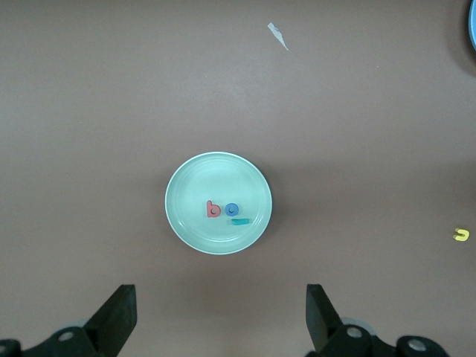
**Question:** Fingers open to 6.1 inches. Is the green plate at x=224, y=178 too wide for them?
**Answer:** yes

**Question:** The green plate at x=224, y=178 is the goal: which vertical direction on screen gets the white scrap there?
**Answer:** down

